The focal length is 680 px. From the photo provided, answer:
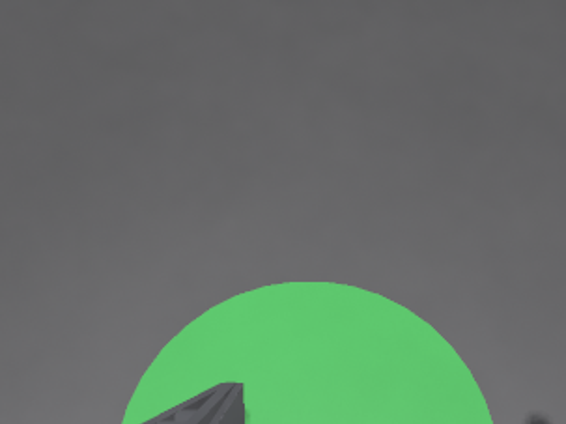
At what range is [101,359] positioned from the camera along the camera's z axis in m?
0.201

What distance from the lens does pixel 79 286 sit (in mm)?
214

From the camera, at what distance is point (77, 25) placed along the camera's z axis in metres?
0.280

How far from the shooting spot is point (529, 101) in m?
0.260

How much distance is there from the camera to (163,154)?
0.243m

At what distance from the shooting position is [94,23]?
281mm

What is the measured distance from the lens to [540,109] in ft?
0.846

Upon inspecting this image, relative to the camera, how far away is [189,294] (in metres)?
0.213

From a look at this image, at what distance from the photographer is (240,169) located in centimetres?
24.0
